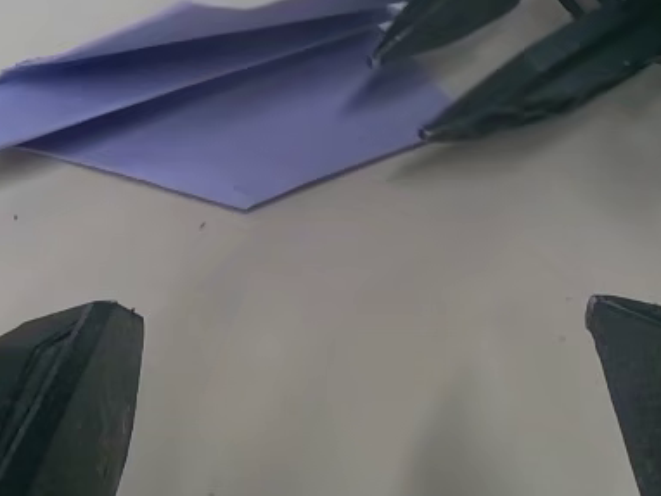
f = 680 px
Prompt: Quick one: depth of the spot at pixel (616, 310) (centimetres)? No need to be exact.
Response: Approximately 10 cm.

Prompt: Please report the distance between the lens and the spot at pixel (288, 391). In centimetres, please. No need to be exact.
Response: Approximately 16 cm.

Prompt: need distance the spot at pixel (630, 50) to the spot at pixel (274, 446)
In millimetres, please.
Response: Approximately 130 mm.

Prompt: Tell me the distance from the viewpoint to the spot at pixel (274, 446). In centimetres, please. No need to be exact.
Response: Approximately 15 cm.

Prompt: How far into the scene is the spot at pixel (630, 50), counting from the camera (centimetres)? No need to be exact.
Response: Approximately 17 cm.

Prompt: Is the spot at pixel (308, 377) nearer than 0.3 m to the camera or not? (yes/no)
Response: Yes.

